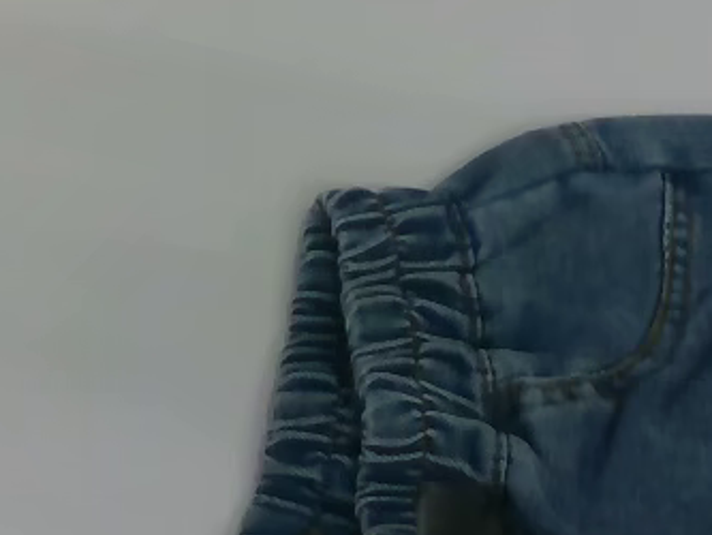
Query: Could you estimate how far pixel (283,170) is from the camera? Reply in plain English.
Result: The depth is 16 in.
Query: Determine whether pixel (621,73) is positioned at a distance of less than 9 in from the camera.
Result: No
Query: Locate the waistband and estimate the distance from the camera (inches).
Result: (360,384), 14 in
